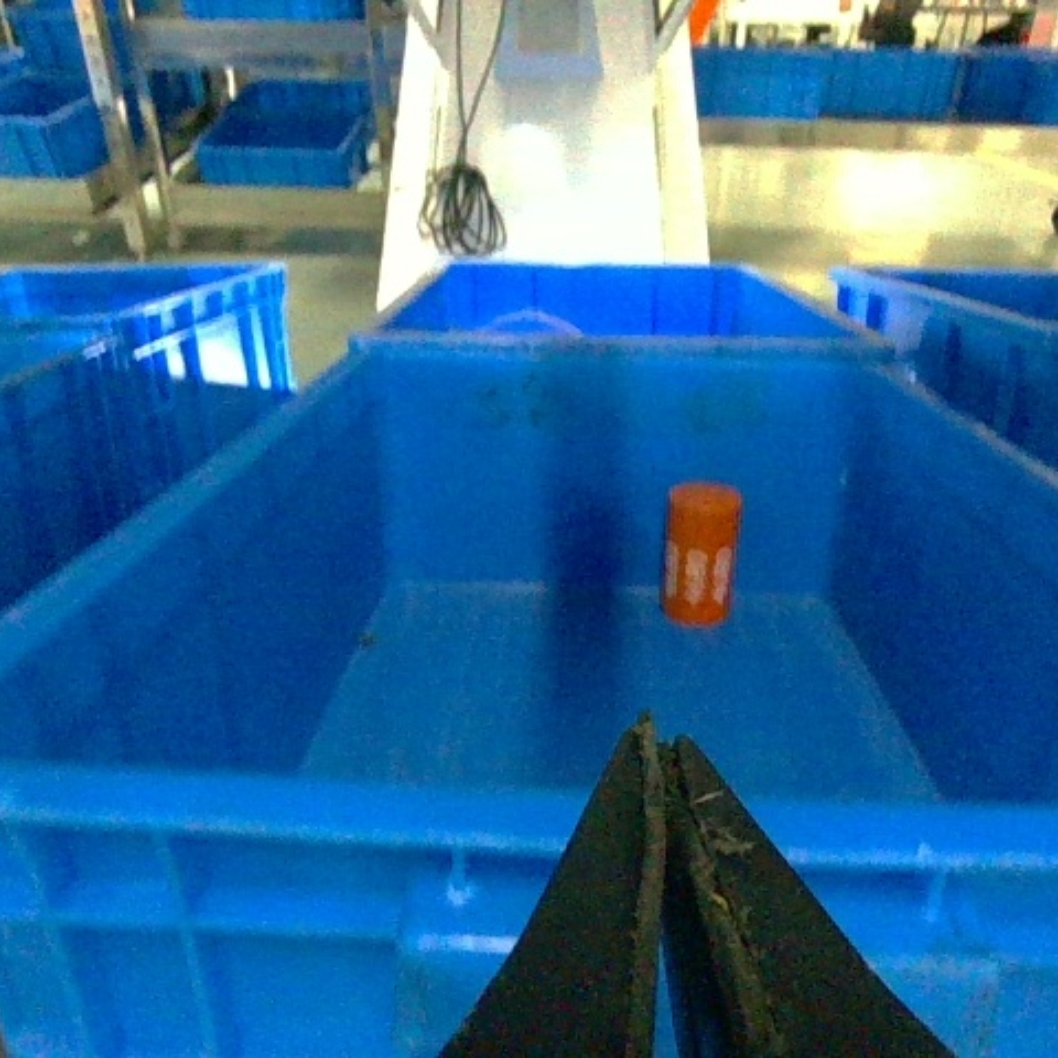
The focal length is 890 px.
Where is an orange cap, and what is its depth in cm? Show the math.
Pixel: (704, 512)
Edge pixels: (696, 625), (707, 482)
Apparent span = √((707 − 696)² + (625 − 482)²) = 143 px
Real span ≈ 8.8 cm
Depth = focal length × real span ÷ apparent span = 890 × 8.8 ÷ 143 = 54.8 cm
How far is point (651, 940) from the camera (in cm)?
6.7
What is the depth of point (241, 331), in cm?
85.4
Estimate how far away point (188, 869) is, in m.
0.16
